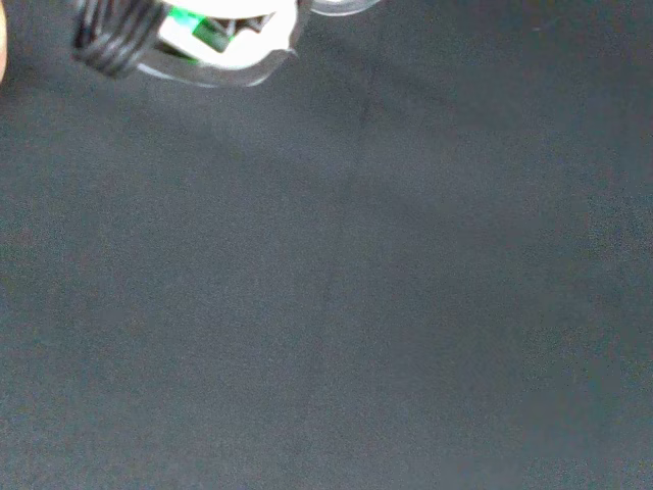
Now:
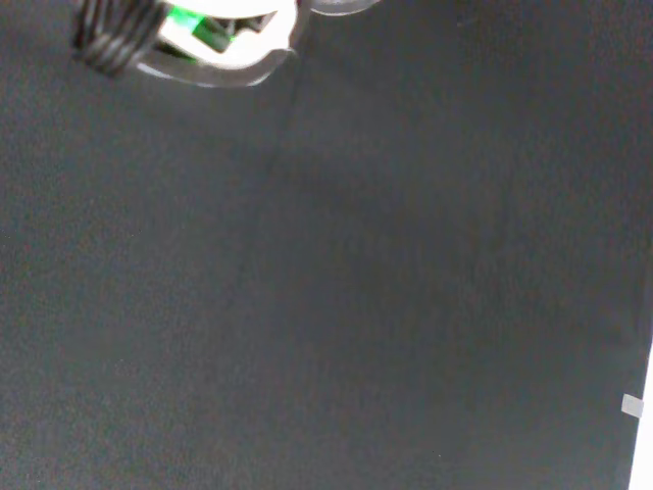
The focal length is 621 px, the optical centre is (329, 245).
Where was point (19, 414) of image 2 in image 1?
[95, 464]
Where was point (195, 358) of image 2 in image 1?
[271, 399]
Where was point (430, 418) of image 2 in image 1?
[546, 457]
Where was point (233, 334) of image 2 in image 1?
[309, 371]
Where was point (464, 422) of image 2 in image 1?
[590, 461]
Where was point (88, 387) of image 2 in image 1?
[162, 433]
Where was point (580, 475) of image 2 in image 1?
out of view
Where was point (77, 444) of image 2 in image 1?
out of view
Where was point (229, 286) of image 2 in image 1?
[300, 321]
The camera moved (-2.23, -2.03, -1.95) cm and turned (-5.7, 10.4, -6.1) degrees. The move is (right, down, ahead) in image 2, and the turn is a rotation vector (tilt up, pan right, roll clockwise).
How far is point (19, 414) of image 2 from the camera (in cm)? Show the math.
In image 1: (95, 464)
Lens distortion: small
Without the rotation = (95, 464) rotated by (5.7, -10.4, 6.1) degrees = (-56, 380)
Disparity in x = -56 - 19 = -75 px
Pixels from centre = -56 - 329 = -385 px
Depth = (focal length * move right - pixels from centre * move ahead) / disparity = (621 * (-2.23) - (-385) * (-1.95)) / (-75) = (-1384.83 - 750.75) / (-75) = -2135.58 / (-75) = 28.5 cm
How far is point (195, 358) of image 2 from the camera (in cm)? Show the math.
In image 1: (271, 399)
Lens distortion: small
Without the rotation = (271, 399) rotated by (5.7, -10.4, 6.1) degrees = (143, 326)
Disparity in x = 143 - 195 = -52 px
Pixels from centre = 143 - 329 = -186 px
Depth = (focal length * move right - pixels from centre * move ahead) / disparity = (621 * (-2.23) - (-186) * (-1.95)) / (-52) = (-1384.83 - 362.7) / (-52) = -1747.53 / (-52) = 33.6 cm
